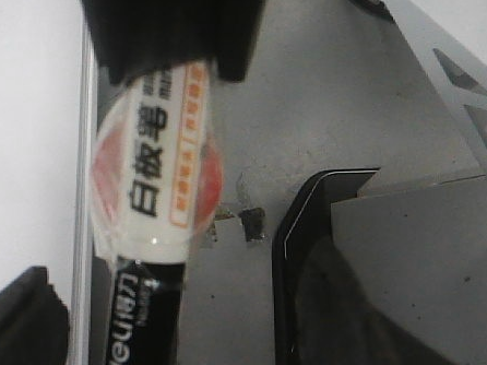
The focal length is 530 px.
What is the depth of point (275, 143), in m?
1.12
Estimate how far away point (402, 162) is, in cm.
108.4
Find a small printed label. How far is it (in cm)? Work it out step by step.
Position in the image: (140, 354)
Opposite edges: (108, 329), (174, 336)
Span in pixels = √((174 - 108)² + (336 - 329)²) = 66 px
Actual span ≈ 1.3 cm
Depth = focal length × actual span / span in pixels = 530 × 1.3 / 66 = 10.4 cm
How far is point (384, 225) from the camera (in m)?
0.70
